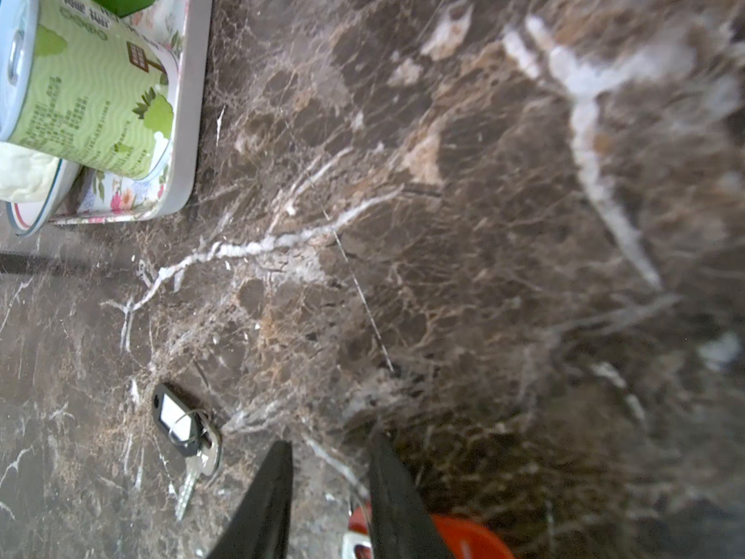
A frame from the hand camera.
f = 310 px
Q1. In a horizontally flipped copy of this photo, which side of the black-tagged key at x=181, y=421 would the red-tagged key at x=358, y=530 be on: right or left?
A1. Left.

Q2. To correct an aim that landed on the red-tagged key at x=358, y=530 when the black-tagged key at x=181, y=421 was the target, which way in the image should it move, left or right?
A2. Left.

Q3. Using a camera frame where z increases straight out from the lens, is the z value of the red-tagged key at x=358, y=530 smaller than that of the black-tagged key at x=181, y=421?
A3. Yes.

